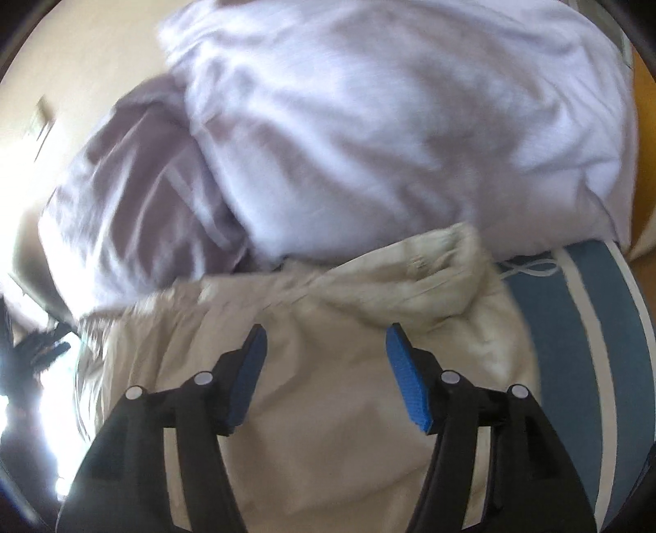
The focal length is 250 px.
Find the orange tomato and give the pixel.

not in the image

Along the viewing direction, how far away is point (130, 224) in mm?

about 232 millimeters

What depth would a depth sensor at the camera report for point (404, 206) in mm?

about 216 millimeters

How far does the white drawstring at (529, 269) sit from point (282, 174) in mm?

about 324 millimeters

